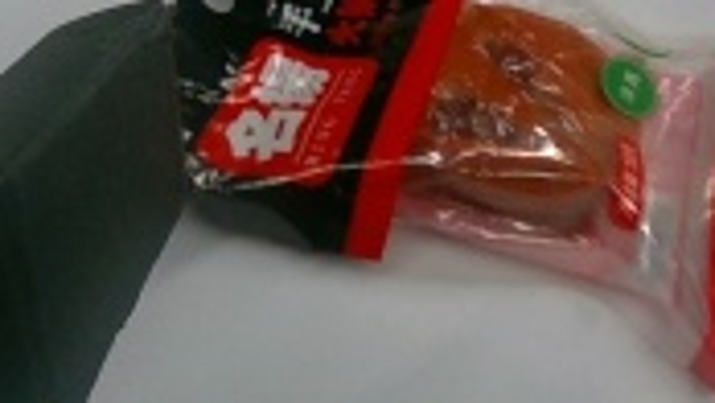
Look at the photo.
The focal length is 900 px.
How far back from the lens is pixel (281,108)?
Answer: Pixel (281,108) sits about 209 millimeters away.
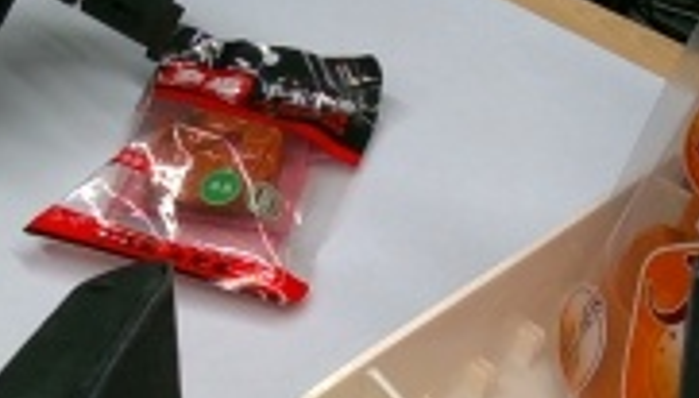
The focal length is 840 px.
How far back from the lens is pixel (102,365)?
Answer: Pixel (102,365) sits about 75 millimeters away.
